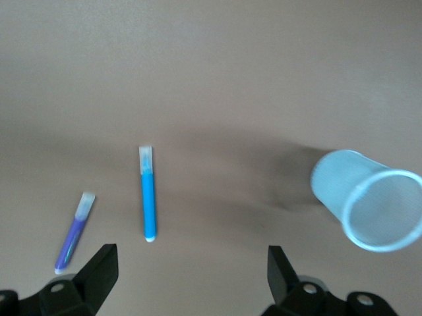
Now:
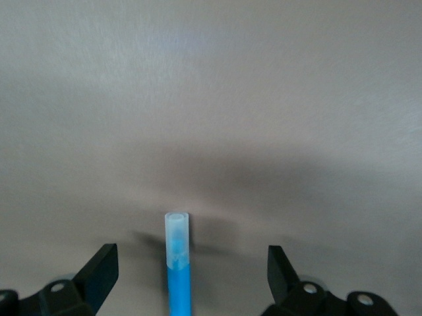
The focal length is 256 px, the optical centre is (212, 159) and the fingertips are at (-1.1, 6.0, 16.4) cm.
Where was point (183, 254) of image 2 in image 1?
[149, 167]
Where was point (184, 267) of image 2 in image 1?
[149, 174]
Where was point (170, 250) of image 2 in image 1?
[142, 165]
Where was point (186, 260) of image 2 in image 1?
[150, 170]
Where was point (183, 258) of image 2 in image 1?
[149, 169]
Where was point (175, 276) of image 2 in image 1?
[144, 178]
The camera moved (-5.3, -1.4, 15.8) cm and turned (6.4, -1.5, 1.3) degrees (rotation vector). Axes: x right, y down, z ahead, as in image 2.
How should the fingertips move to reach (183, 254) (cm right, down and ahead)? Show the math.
Same point in image 1: (149, 167)
Lens distortion: small
With the camera's turn undone = (149, 167) rotated by (-6.4, 1.5, -1.3) degrees = (156, 197)
Shift in y = 197 − 254 = -57 px
Pixels from centre = 197 − 159 = 38 px
Depth = (focal length × move down − pixels from centre × move ahead) / shift = (256 × (-1.4) − 38 × 15.8) / (-57) = (-358.4 − 600.4) / (-57) = -958.8 / (-57) = 16.8 cm
Right of the camera = (x − centre x) × depth / focal length = (183 − 212) × 16.8 / 256 = -1.9 cm
Down from the camera = (y − centre y) × depth / focal length = (254 − 159) × 16.8 / 256 = 6.2 cm
From the fingertips = (right, down, depth) − fingertips = (-1.9, 6.2, 16.8) − (-1.1, 6.0, 16.4) = (-0.8, 0.2, 0.4) cm
Between the fingers? yes
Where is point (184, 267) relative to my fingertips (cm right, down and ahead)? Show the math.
Same point in image 1: (149, 174)
Lens distortion: small
With the camera's turn undone = (149, 174) rotated by (-6.4, 1.5, -1.3) degrees = (156, 204)
Shift in y = 204 − 267 = -63 px
Pixels from centre = 204 − 159 = 45 px
Depth = (focal length × move down − pixels from centre × move ahead) / shift = (256 × (-1.4) − 45 × 15.8) / (-63) = (-358.4 − 711) / (-63) = -1069.4 / (-63) = 17.0 cm
Right of the camera = (x − centre x) × depth / focal length = (184 − 212) × 17.0 / 256 = -1.9 cm
Down from the camera = (y − centre y) × depth / focal length = (267 − 159) × 17.0 / 256 = 7.2 cm
From the fingertips = (right, down, depth) − fingertips = (-1.9, 7.2, 17.0) − (-1.1, 6.0, 16.4) = (-0.8, 1.2, 0.6) cm
Between the fingers? maybe
